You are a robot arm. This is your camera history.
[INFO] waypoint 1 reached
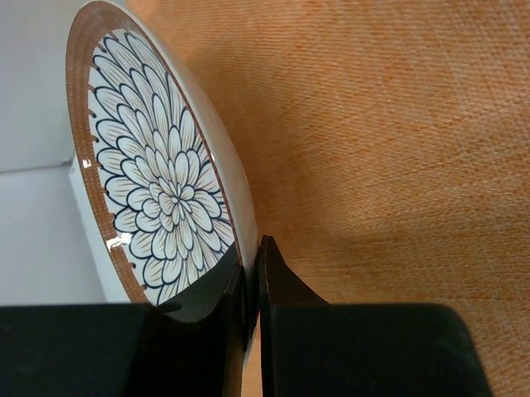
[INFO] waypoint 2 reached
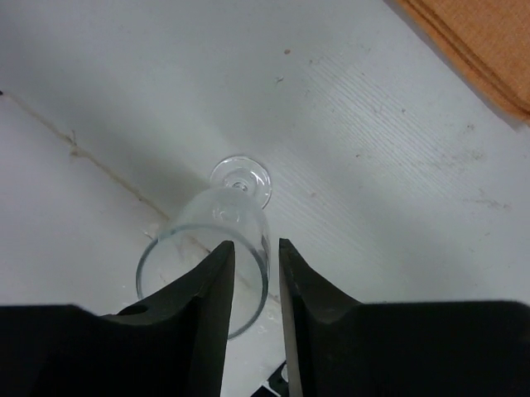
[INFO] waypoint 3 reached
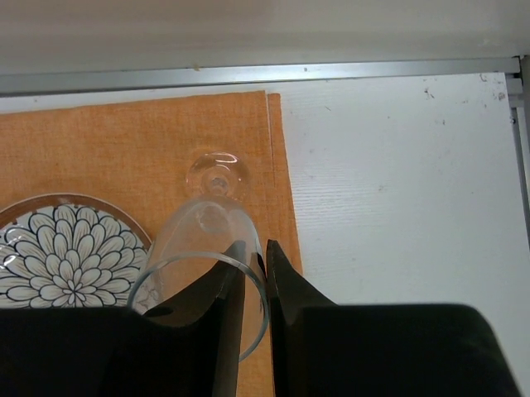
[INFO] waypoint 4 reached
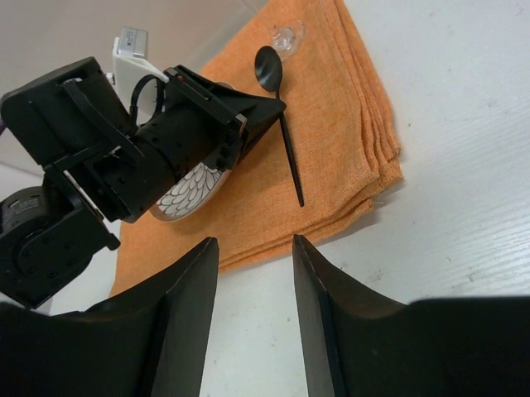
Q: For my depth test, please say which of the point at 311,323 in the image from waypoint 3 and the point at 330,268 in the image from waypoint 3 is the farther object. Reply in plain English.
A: The point at 330,268 in the image from waypoint 3, it's more distant.
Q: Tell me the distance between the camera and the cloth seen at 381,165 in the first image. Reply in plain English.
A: It's 12.8 cm away.
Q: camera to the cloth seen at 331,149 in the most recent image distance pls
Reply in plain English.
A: About 31.3 cm from the camera.
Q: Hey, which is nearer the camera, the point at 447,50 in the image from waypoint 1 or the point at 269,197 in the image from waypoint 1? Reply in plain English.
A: It's the point at 447,50 in the image from waypoint 1.
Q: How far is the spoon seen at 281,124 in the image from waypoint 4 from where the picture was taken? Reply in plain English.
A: About 37.1 cm from the camera.
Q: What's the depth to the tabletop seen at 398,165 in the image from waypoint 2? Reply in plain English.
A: 33.6 cm, roughly.
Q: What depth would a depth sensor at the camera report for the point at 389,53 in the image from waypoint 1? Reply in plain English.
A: Roughly 11.6 cm.
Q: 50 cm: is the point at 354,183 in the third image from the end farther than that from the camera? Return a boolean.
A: False
